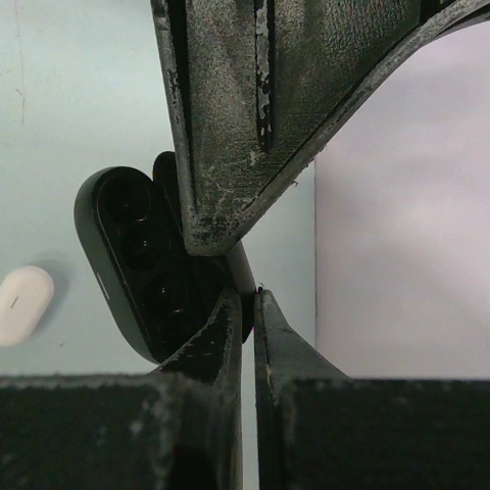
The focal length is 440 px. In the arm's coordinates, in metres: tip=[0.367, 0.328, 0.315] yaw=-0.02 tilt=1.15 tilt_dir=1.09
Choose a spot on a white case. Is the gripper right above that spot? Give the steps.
White case: pixel (17, 304)
Where the gripper would land: (3, 286)
Gap right in the image ≈ 0.008 m
Gap up in the image ≈ -0.014 m
Image right, in the arm's axes = (cos(yaw), sin(yaw)) = (cos(-0.02), sin(-0.02)) = (1.000, -0.020)
Image up, in the arm's axes = (-sin(yaw), cos(yaw)) = (0.020, 1.000)
Move = gap right × image right + gap up × image up = 0.008 × (1.000, -0.020) + (-0.014) × (0.020, 1.000) = (0.008, -0.014) m
New position = tip + move = (0.367, 0.328) + (0.008, -0.014) = (0.375, 0.314) m
Distance to move = √(0.008² + (-0.014)²) = 0.016 m
Lined up (within 0.02 m)? 0.016 < 0.02, so yes
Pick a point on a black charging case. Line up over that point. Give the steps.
Black charging case: pixel (126, 245)
Where the gripper would land: (3, 286)
Gap right in the image ≈ -0.040 m (measured in the arm's xy plane; from this camera angle, the point appears right of the landing spot)
Gap up in the image ≈ 0.016 m
Image right, in the arm's axes = (cos(yaw), sin(yaw)) = (cos(-0.02), sin(-0.02)) = (1.000, -0.020)
Image up, in the arm's axes = (-sin(yaw), cos(yaw)) = (0.020, 1.000)
Move = gap right × image right + gap up × image up = -0.040 × (1.000, -0.020) + 0.016 × (0.020, 1.000) = (-0.040, 0.017) m
New position = tip + move = (0.367, 0.328) + (-0.040, 0.017) = (0.327, 0.345) m
Distance to move = √((-0.040)² + 0.017²) = 0.043 m
Lined up before moving (within 0.02 m)? 0.043 ≥ 0.02, so no
